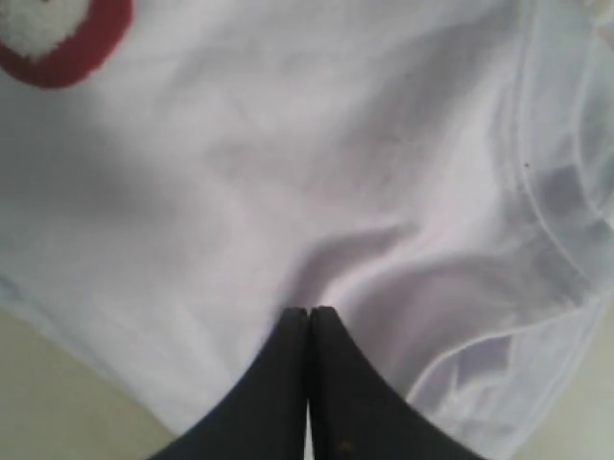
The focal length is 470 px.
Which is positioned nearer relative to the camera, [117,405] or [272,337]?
[272,337]

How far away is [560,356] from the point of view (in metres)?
0.20

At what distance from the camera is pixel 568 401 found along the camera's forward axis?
204mm

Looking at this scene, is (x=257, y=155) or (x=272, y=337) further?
(x=257, y=155)

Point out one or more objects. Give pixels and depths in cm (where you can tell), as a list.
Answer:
- logo (58,44)
- T-shirt (336,145): 18.2 cm

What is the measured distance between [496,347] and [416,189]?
75 millimetres

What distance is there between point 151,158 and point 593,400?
0.683 ft

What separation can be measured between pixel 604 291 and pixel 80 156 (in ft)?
0.69

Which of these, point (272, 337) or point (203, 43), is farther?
point (203, 43)

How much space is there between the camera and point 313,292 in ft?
0.62

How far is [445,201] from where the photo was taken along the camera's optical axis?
0.19 meters

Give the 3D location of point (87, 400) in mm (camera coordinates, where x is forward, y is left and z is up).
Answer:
(193, 88, -75)

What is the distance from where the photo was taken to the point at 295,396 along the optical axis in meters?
0.08

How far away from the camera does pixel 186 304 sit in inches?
7.14

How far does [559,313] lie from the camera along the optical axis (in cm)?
19.3

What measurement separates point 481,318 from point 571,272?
42 millimetres

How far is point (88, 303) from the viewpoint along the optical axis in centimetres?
17.6

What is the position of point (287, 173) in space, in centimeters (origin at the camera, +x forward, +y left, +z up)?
(18.4, 0.7, 1.6)
